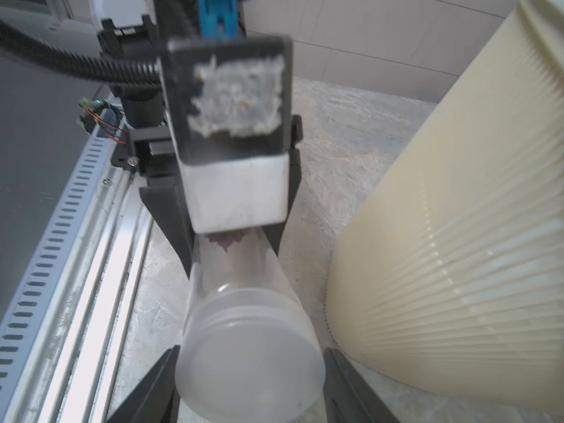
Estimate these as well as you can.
Prompt: From this vantage point, how far off is point (381, 358)? A rough figure will do.
Response: 0.26 m

Prompt: From this vantage point, how far off is point (464, 147)? A rough figure will do.
Response: 0.17 m

Prompt: From this vantage point, how far off is point (366, 111)? A rough figure will do.
Response: 0.65 m

Prompt: From this vantage point, how far off is point (366, 340)? A rough figure will do.
Response: 0.26 m

Prompt: From this vantage point, how far off is point (408, 216)? A rough figure will do.
Response: 0.21 m

Prompt: From this vantage point, how far off is point (61, 313)? A rough figure will do.
Response: 0.24 m

